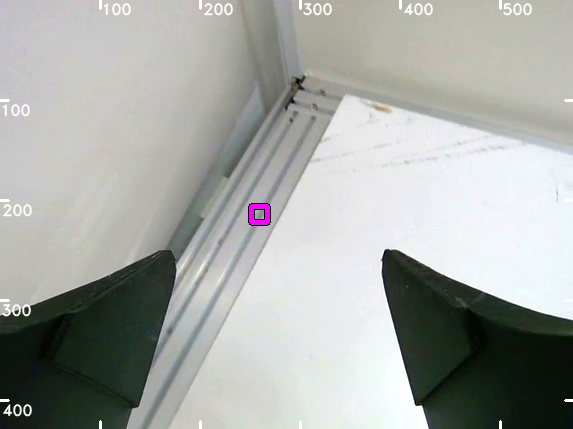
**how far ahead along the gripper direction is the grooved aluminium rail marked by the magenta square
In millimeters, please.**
212

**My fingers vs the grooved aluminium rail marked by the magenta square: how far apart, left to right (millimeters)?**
31 left

